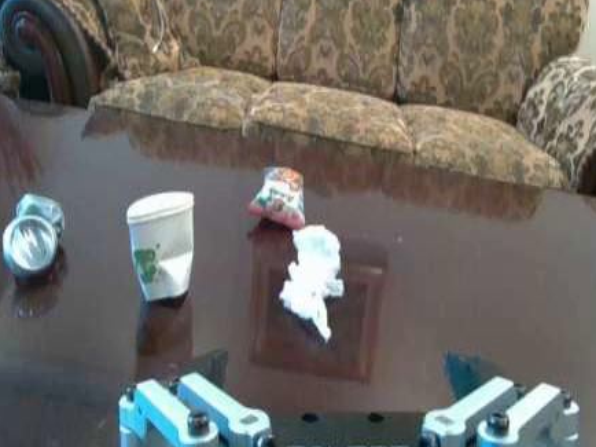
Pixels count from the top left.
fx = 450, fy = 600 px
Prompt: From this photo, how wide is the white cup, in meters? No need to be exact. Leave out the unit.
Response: 0.07

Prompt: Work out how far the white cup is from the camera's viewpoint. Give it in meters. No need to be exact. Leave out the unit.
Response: 0.48

